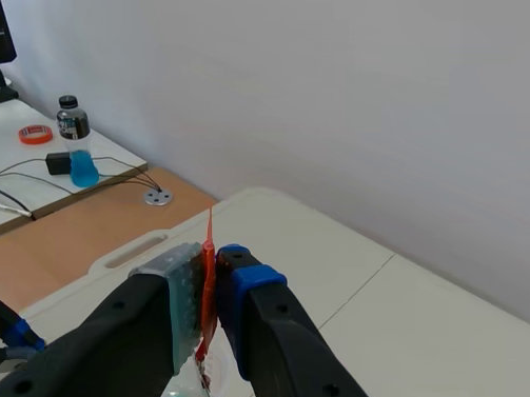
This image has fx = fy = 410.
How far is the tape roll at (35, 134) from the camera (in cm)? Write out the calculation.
Actual span ≈ 10.6 cm
Edge pixels: (18, 134), (53, 134)
Span in the image = 53 − 18 = 35 px
Depth = focal length × actual span / span in the image = 410 × 10.6 / 35 = 124.2 cm
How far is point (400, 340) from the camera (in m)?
0.506
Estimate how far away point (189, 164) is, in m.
1.090
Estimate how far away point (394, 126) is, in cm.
66.3
